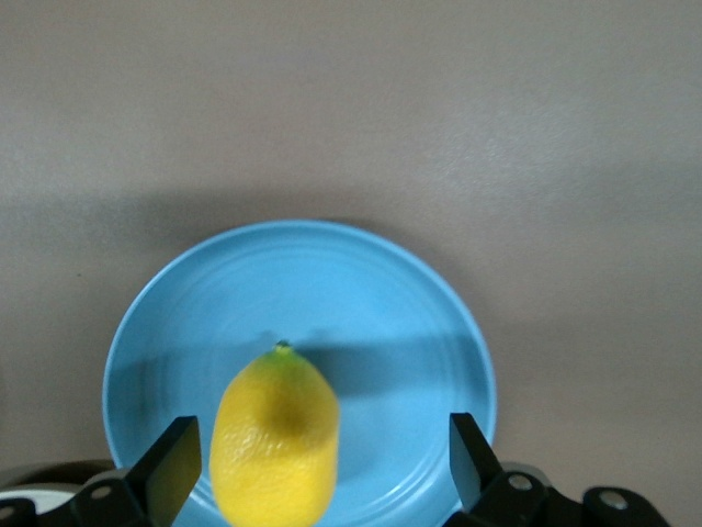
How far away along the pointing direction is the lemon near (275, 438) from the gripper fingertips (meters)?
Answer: 0.008 m
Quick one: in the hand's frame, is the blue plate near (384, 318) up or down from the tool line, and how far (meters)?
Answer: up 0.024 m
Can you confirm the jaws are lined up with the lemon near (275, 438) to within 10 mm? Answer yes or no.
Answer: no
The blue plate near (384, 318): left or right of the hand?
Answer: right
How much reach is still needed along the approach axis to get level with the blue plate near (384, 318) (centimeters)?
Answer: 6.3 cm
